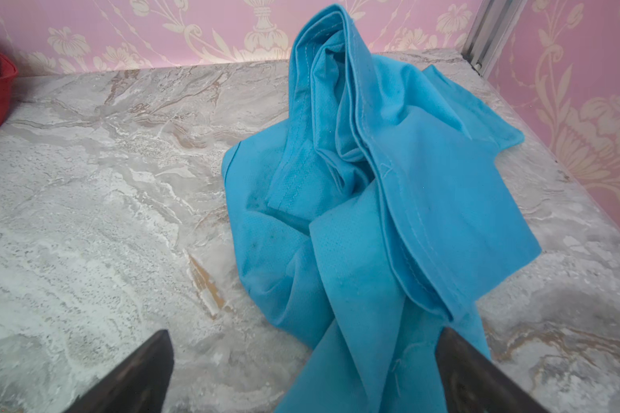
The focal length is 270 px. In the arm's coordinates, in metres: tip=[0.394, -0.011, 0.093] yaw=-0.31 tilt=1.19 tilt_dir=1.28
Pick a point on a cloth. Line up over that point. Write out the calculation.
Cloth: at (380, 228)
Where the gripper would land: (302, 376)
Offset right in the image ~ 0.042 m
Offset up in the image ~ 0.055 m
Image right, in the arm's axes = (cos(yaw), sin(yaw)) = (cos(-0.31), sin(-0.31)) = (0.952, -0.305)
Image up, in the arm's axes = (-sin(yaw), cos(yaw)) = (0.305, 0.952)
Move = offset right * image right + offset up * image up = 0.042 * (0.952, -0.305) + 0.055 * (0.305, 0.952) = (0.057, 0.040) m
Target = tip + move = (0.394, -0.011) + (0.057, 0.040) = (0.451, 0.029) m
Distance to move = sqrt(0.057**2 + 0.040**2) = 0.070 m
Lined up before moving (within 0.02 m)? 0.070 >= 0.02, so no
